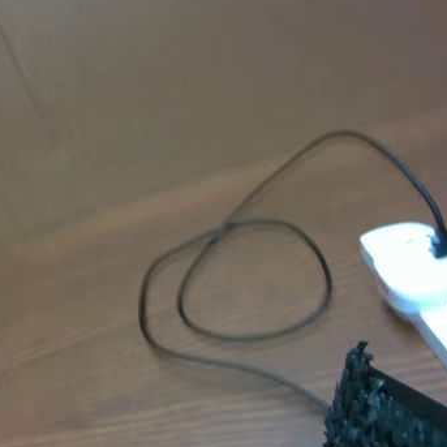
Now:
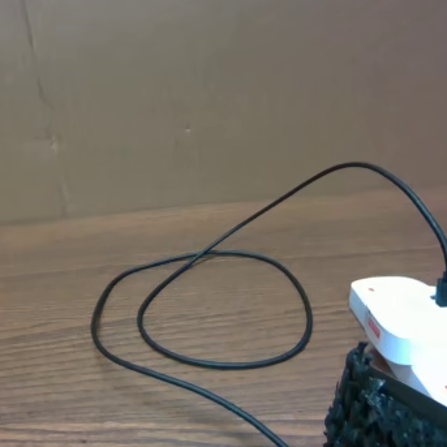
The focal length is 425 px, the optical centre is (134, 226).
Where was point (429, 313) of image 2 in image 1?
[428, 265]
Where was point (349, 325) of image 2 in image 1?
[364, 277]
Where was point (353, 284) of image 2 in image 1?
[362, 238]
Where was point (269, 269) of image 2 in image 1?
[285, 232]
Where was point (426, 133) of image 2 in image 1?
[417, 57]
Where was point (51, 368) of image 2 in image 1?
[115, 365]
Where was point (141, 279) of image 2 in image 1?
[173, 264]
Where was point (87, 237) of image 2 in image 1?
[114, 230]
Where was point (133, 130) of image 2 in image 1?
[132, 121]
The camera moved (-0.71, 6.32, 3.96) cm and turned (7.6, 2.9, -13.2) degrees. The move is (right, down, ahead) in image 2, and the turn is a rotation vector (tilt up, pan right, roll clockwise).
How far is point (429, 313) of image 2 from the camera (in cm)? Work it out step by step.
In image 1: (428, 265)
Lens distortion: small
Corrected for the turn = (428, 265) rotated by (-7.6, -2.9, 13.2) degrees = (383, 385)
Disparity in y = 385 − 313 = 72 px
Pixels from centre = 385 − 226 = 159 px
Depth = (focal length × move down − pixels from centre × move ahead) / disparity = (425 × 6.32 − 159 × 3.96) / 72 = (2686 − 629.64) / 72 = 2056.36 / 72 = 28.6 cm
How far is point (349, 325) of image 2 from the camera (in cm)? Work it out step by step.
In image 1: (364, 277)
Lens distortion: small
Corrected for the turn = (364, 277) rotated by (-7.6, -2.9, 13.2) degrees = (320, 383)
Disparity in y = 383 − 325 = 58 px
Pixels from centre = 383 − 226 = 157 px
Depth = (focal length × move down − pixels from centre × move ahead) / disparity = (425 × 6.32 − 157 × 3.96) / 58 = (2686 − 621.72) / 58 = 2064.28 / 58 = 35.6 cm
